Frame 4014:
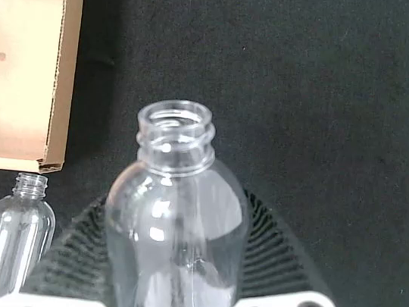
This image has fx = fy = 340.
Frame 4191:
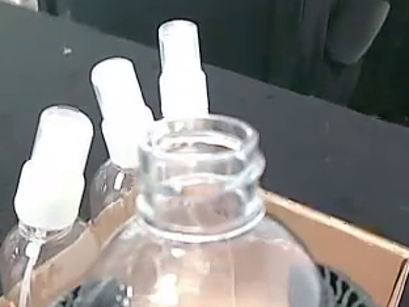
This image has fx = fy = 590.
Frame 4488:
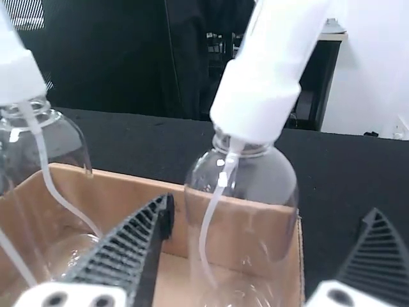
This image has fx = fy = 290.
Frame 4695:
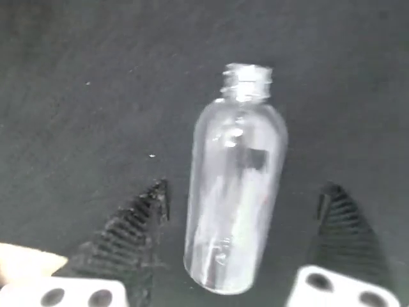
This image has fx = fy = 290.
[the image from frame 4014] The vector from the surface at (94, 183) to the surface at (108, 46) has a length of 0.10 m.
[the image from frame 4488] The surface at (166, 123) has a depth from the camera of 0.31 m.
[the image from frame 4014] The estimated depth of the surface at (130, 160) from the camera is 0.25 m.
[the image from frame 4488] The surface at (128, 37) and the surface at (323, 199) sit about 0.42 m from each other.
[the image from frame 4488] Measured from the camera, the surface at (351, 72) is 1.32 m away.
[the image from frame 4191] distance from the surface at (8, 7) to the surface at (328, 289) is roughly 0.52 m
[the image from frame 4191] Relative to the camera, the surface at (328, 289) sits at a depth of 0.11 m.
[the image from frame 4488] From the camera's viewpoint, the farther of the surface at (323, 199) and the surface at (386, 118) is the surface at (386, 118).
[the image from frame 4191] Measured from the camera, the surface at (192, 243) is 0.10 m away.
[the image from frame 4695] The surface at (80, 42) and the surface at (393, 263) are 0.24 m apart.
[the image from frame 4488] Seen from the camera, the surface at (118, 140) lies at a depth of 0.29 m.
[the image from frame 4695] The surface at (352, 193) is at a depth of 0.17 m.
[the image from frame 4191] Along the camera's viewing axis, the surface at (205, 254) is 0.10 m out.
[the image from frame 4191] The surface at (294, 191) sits 0.39 m from the camera.
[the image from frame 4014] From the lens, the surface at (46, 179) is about 0.23 m away.
